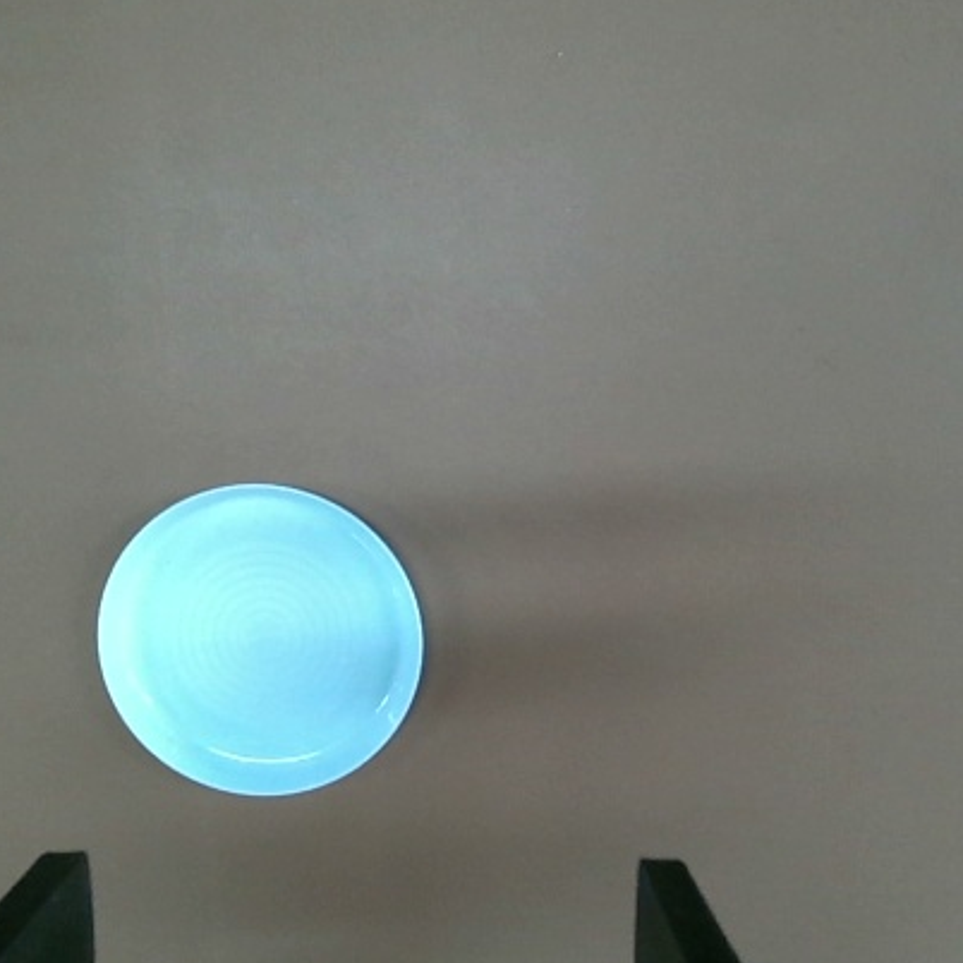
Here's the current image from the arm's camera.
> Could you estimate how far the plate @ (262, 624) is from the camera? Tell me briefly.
Somewhere near 54.1cm.
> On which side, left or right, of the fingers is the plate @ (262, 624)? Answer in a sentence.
That's left.
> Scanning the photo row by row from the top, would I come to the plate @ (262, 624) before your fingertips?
Yes.
